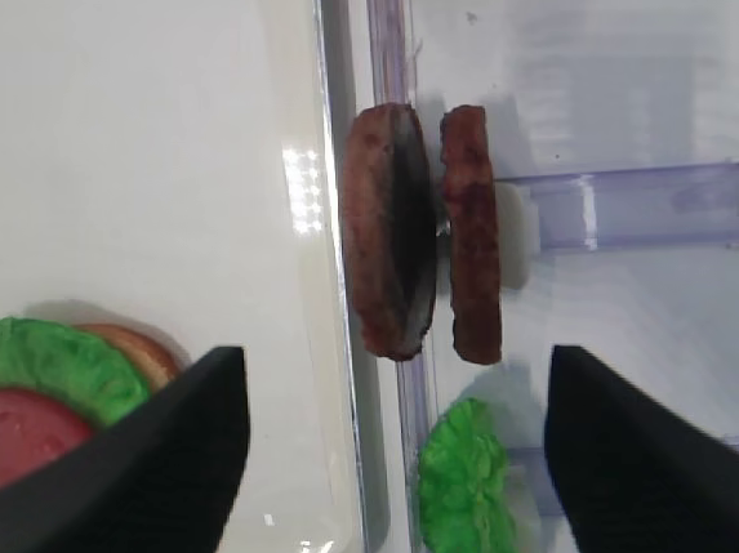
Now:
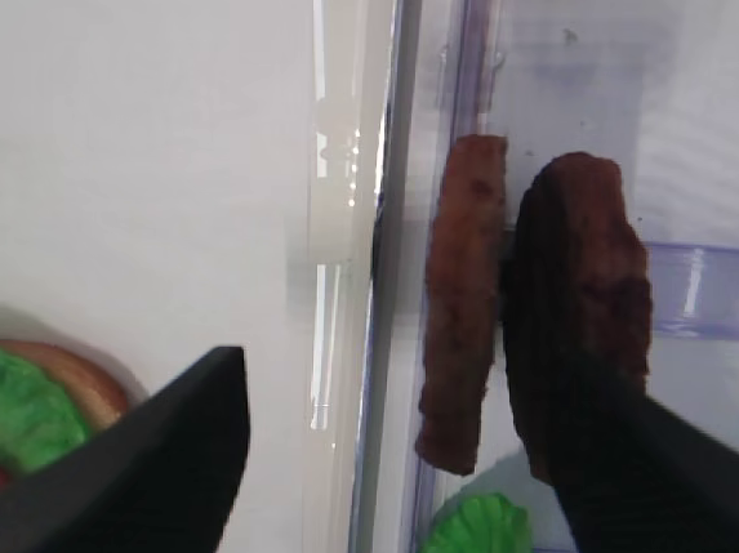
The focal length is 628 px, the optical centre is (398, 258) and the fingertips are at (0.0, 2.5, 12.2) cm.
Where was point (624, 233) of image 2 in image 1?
[476, 155]
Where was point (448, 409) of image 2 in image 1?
[367, 304]
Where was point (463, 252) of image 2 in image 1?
[357, 185]
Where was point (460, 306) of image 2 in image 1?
[358, 224]
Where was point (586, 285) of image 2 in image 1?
[445, 194]
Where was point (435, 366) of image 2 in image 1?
[351, 272]
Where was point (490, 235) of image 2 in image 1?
[377, 170]
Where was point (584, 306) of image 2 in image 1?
[447, 210]
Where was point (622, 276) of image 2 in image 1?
[468, 183]
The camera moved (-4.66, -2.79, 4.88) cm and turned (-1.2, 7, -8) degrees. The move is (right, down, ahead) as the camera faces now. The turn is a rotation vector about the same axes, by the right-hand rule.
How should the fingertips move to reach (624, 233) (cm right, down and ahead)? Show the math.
Match in image 1: (476, 155)
Lens distortion: small
Without the rotation = (476, 155) rotated by (1.2, -7, 8) degrees = (414, 149)
Parallax in x = 414 - 624 = -210 px
Pixels from centre = 414 - 398 = 16 px
Depth = (focal length · move right - pixels from centre · move ahead) / parallax = (628 · (-4.66) - 16 · 4.88) / (-210) = (-2926.48 - 78.08) / (-210) = -3004.56 / (-210) = 14.3 cm
Right of the camera = (x - centre x) · depth / focal length = (624 - 398) · 14.3 / 628 = 5.1 cm
Down from the camera = (y - centre y) · depth / focal length = (233 - 258) · 14.3 / 628 = -0.6 cm
From the fingertips = (right, down, depth) - fingertips = (5.1, -0.6, 14.3) - (0.0, 2.5, 12.2) = (5.1, -3.1, 2.1) cm
Between the fingers? no
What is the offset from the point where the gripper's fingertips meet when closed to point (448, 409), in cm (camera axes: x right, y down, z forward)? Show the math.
Match in image 1: (367, 304)
Lens distortion: small
Without the rotation = (367, 304) rotated by (1.2, -7, 8) degrees = (284, 281)
Parallax in x = 284 - 448 = -164 px
Pixels from centre = 284 - 398 = -114 px
Depth = (focal length · move right - pixels from centre · move ahead) / parallax = (628 · (-4.66) - (-114) · 4.88) / (-164) = (-2926.48 - (-556.32)) / (-164) = -2370.16 / (-164) = 14.5 cm
Right of the camera = (x - centre x) · depth / focal length = (448 - 398) · 14.5 / 628 = 1.2 cm
Down from the camera = (y - centre y) · depth / focal length = (409 - 258) · 14.5 / 628 = 3.5 cm
From the fingertips = (right, down, depth) - fingertips = (1.2, 3.5, 14.5) - (0.0, 2.5, 12.2) = (1.2, 1.0, 2.3) cm
Between the fingers? no
